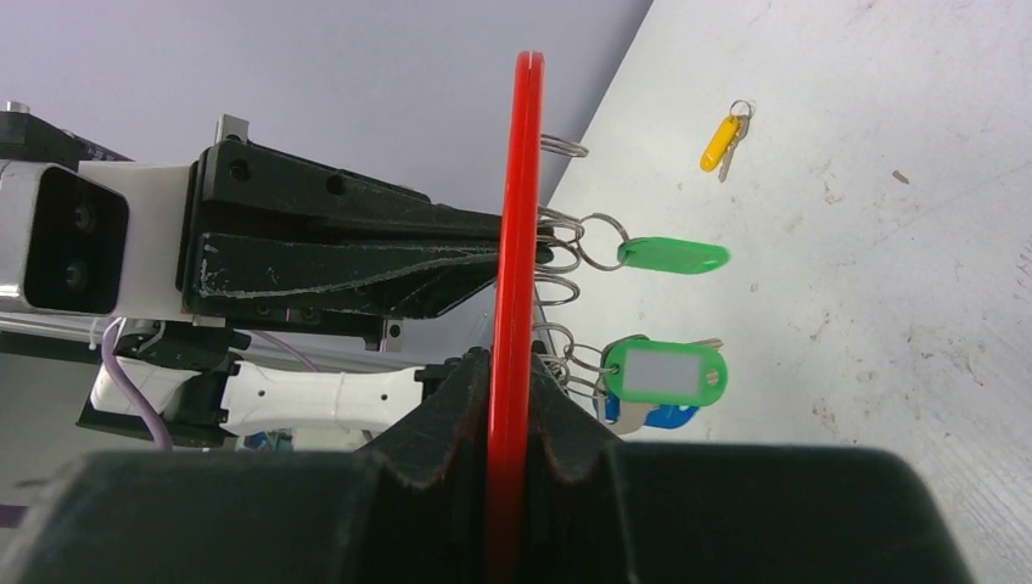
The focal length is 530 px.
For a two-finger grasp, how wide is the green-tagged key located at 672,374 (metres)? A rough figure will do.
0.02
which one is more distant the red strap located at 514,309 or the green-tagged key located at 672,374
green-tagged key
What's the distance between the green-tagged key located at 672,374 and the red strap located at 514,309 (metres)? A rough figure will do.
0.11
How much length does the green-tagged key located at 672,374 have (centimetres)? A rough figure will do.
4
